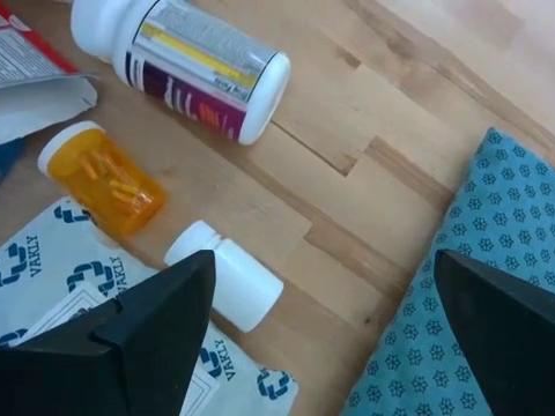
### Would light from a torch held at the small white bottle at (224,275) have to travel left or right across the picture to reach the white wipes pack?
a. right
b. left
b.

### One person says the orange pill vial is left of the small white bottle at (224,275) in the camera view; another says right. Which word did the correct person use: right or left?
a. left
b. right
a.

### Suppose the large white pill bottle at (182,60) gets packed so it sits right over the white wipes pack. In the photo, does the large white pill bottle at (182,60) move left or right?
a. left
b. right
a.

